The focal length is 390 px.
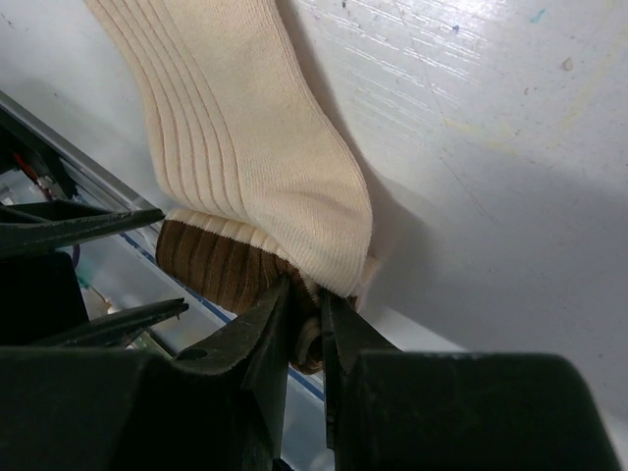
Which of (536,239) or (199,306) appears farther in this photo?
(199,306)

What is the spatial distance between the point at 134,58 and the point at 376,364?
144 millimetres

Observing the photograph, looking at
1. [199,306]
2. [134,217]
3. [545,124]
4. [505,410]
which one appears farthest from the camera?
[199,306]

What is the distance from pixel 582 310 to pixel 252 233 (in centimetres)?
10.3

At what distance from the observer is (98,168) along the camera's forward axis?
10.50 inches

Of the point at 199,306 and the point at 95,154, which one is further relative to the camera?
the point at 199,306

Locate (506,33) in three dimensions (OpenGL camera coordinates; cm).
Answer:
(3.2, 3.5, -6.6)

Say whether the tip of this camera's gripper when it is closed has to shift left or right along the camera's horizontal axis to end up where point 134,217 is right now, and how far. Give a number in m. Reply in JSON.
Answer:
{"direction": "left", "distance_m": 0.067}

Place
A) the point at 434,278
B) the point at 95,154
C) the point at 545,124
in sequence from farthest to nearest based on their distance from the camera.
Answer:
the point at 95,154
the point at 434,278
the point at 545,124

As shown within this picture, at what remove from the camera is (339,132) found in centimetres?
10.5

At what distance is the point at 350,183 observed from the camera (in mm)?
109

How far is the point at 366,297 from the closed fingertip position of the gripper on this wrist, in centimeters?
2.4

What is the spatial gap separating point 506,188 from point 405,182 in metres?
0.026

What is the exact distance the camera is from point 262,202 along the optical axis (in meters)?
0.124

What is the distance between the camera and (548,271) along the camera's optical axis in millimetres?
92

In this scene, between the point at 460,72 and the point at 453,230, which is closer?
the point at 460,72

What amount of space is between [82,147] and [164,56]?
6.67 inches

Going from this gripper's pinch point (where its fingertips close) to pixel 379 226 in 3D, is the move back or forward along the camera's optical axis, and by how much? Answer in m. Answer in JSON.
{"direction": "back", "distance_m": 0.029}

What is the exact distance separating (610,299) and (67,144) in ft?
1.073

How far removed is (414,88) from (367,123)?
1.7 centimetres

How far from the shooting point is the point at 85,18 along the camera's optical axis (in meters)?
0.148

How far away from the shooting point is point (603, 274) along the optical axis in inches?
3.30

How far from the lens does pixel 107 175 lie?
0.264 meters

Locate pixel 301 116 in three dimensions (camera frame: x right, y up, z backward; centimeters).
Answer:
(-0.5, 3.2, -10.4)

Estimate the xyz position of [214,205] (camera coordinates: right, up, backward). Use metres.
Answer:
(-0.039, 0.010, -0.140)

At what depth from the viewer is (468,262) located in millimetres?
107

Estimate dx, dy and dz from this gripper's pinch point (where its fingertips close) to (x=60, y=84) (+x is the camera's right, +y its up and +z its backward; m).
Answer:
(-0.139, 0.100, -0.060)
